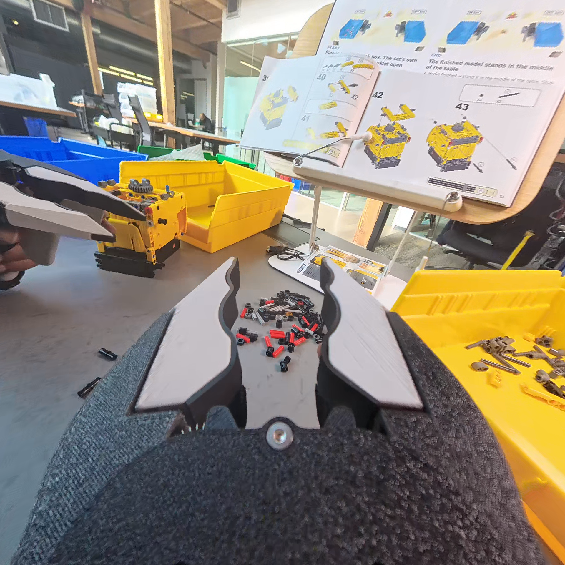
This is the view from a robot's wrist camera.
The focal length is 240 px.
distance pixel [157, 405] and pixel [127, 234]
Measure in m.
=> roughly 0.299 m
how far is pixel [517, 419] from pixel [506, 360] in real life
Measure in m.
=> roughly 0.087 m
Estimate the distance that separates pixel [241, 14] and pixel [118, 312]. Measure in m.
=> roughly 6.508 m
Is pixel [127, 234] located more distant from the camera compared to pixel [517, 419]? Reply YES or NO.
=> YES
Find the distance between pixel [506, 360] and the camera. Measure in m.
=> roughly 0.280 m
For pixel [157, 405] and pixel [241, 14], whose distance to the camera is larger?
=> pixel [241, 14]
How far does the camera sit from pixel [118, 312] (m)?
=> roughly 0.255 m
